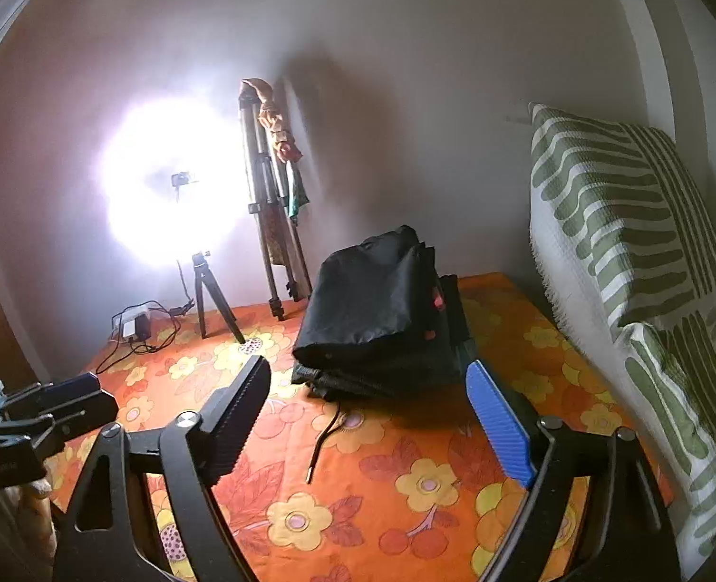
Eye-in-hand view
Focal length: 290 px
Depth difference? the surface at (259,291) vs. the surface at (430,499). I need it in cm.

How much farther the surface at (259,291) is than the surface at (430,499) from the camera: 44.7 cm.

How much farther from the viewer is the surface at (162,99) than the surface at (332,316) (cm)?

The distance from the camera to the surface at (162,99) exceeds that to the surface at (332,316) by 8.9 cm.

The surface at (274,247) is how far from the camera (cm)?

In camera coordinates, the surface at (274,247) has a depth of 59.6 cm.

From where this photo was taken, how far away is the surface at (368,107) (cm)?

The range from the camera to the surface at (368,107) is 50.8 cm.

Range to the surface at (580,119) (cm)?

Relative to the camera, the surface at (580,119) sits at a depth of 40.5 cm.

